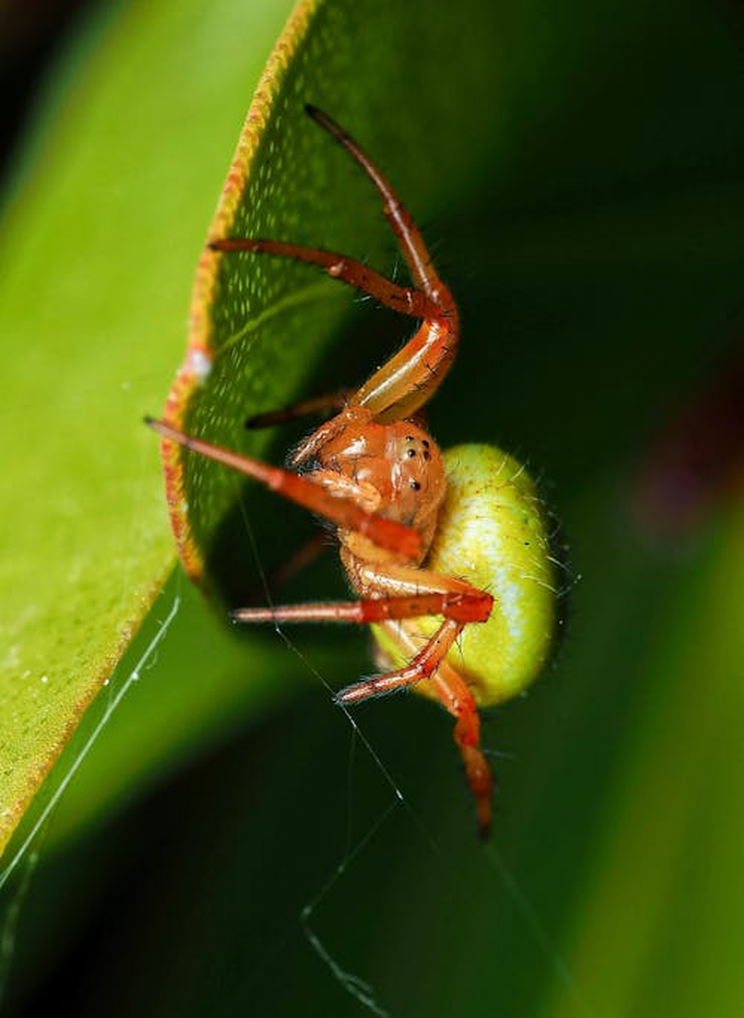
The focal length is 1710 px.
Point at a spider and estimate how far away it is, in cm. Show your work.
Position in the image: (415, 511)
Edge pixels: (308, 106), (487, 832)
Apparent size = sqrt((487 - 308)^2 + (832 - 106)^2) = 748 px
True size: about 1.2 cm
Depth = focal length * true size / apparent size = 1710 * 1.2 / 748 = 2.7 cm
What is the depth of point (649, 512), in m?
0.033
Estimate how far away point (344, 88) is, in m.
0.023
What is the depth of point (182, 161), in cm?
3.0
